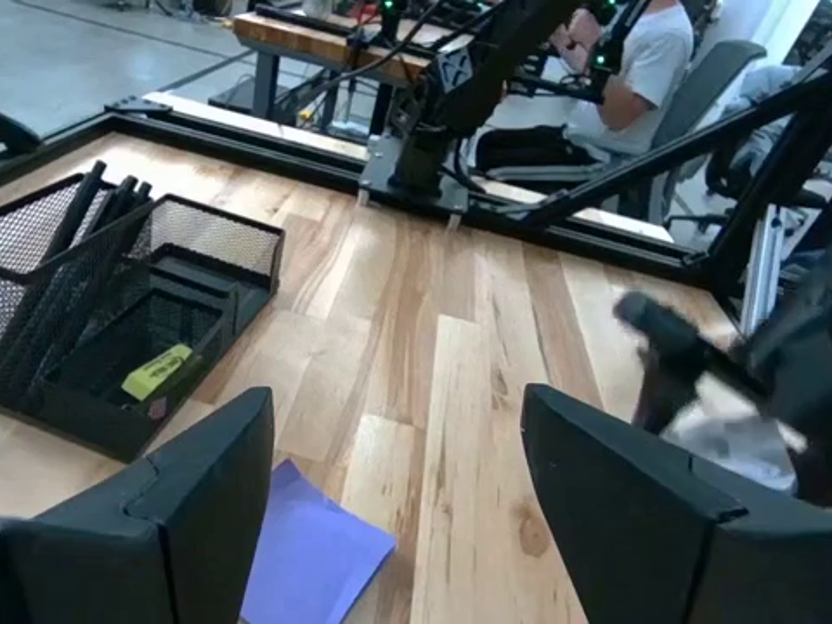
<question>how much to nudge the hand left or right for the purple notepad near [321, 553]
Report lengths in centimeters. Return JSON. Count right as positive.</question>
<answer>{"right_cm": -2.9}</answer>
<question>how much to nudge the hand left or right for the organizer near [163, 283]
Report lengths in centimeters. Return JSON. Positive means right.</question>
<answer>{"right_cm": -13.7}</answer>
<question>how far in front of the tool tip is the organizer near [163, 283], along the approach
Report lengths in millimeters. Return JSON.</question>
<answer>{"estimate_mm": 254}</answer>
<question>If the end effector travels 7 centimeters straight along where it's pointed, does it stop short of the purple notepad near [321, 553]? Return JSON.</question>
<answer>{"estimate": true}</answer>
